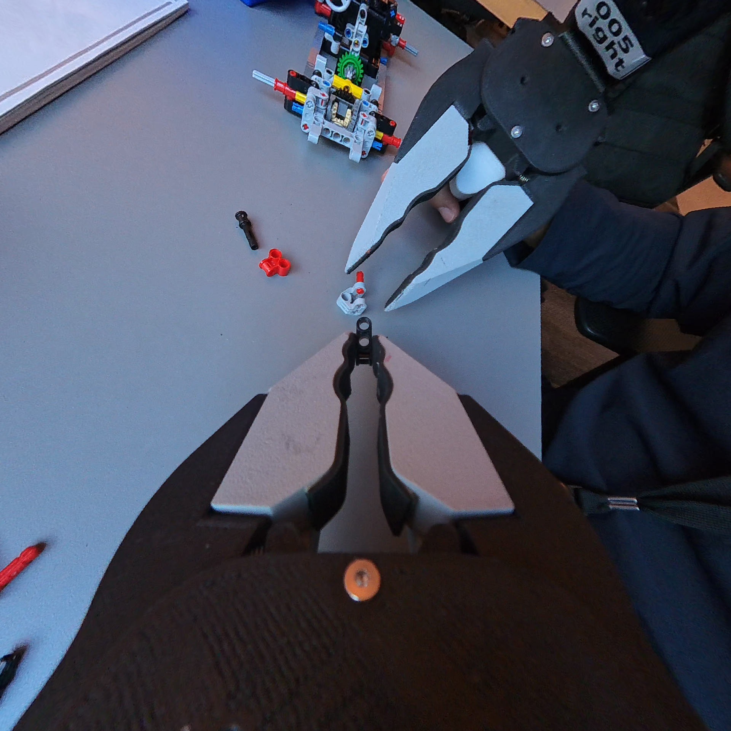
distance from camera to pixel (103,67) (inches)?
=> Approximately 7.8 inches
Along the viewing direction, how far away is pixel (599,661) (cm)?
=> Approximately 4.2 centimetres
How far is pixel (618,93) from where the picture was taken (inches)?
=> Approximately 29.8 inches
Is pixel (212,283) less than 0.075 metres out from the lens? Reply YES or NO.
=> NO
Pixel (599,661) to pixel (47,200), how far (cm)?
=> Approximately 25.6 centimetres
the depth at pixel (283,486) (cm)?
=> Approximately 6.8 centimetres
